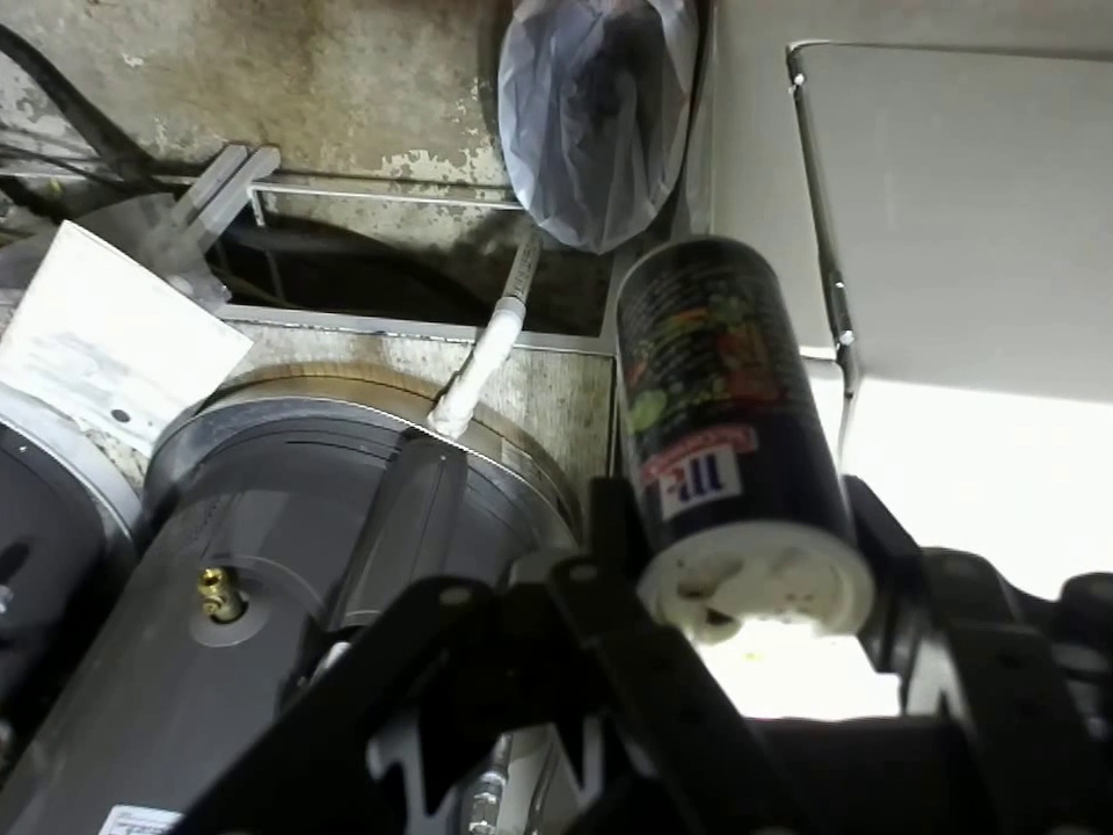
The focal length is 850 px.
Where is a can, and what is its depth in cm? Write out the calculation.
Pixel: (732, 471)
Edges: (624, 453), (821, 430)
Span in the image = sqrt((821 - 624)^2 + (453 - 430)^2) = 198 px
Actual span: about 3.6 cm
Depth = focal length * actual span / span in the image = 850 * 3.6 / 198 = 15.5 cm
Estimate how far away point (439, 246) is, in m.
1.287
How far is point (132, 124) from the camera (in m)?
1.238
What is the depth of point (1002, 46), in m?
0.663
